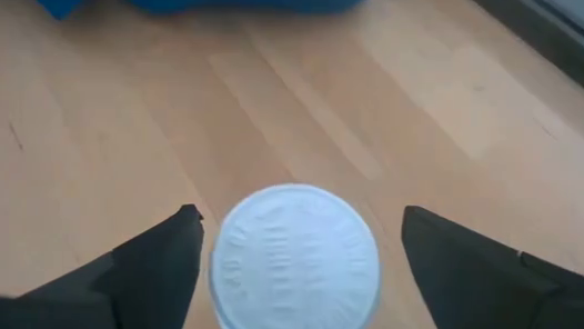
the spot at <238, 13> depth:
25.0 cm.
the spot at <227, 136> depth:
20.8 cm.
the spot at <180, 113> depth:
21.3 cm.
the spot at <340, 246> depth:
9.1 cm.
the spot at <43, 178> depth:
19.0 cm.
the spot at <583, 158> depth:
21.4 cm.
